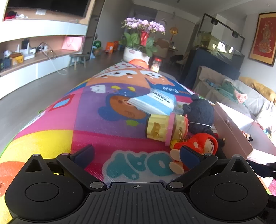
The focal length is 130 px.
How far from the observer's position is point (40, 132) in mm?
155

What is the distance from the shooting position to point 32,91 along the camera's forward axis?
1116 millimetres

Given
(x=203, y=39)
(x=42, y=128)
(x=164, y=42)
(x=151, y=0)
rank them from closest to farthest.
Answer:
(x=42, y=128) < (x=203, y=39) < (x=164, y=42) < (x=151, y=0)

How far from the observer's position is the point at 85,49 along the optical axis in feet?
7.81

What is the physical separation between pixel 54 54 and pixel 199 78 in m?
2.20

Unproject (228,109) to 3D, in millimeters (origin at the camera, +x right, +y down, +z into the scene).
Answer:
(266, -9, 332)

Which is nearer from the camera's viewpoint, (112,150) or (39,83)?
(112,150)

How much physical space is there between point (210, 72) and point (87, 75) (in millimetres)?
1880

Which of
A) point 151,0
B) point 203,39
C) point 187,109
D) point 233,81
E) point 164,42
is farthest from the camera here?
point 151,0

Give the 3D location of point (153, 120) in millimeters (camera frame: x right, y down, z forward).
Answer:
(24, 13, 208)

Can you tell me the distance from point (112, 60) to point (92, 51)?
0.56 meters

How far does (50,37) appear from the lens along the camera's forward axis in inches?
59.03

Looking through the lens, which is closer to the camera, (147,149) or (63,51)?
(147,149)

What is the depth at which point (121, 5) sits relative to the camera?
3.31m

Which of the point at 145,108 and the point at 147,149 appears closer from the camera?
the point at 147,149

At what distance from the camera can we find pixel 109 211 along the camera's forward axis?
0.04 m

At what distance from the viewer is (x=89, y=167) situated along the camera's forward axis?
0.441 feet

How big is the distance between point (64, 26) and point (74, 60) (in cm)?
65.8

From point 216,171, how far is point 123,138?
14.5 centimetres

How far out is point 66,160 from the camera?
0.261ft

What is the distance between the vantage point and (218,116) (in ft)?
0.95

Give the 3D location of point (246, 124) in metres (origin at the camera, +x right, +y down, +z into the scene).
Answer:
(0.357, 0.041, 0.331)

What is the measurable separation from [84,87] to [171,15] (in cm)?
570.6
